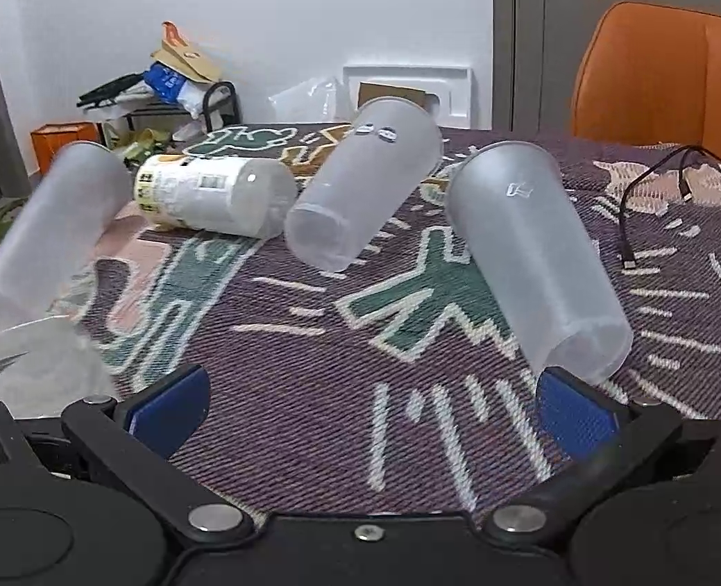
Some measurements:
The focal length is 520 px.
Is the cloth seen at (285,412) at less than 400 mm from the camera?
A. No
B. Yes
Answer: B.
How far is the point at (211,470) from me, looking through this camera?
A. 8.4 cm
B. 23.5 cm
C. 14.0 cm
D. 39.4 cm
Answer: B.
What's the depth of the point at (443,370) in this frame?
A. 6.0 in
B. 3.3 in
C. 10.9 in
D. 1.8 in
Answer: C.
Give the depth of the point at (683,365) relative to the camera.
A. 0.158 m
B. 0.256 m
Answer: B.
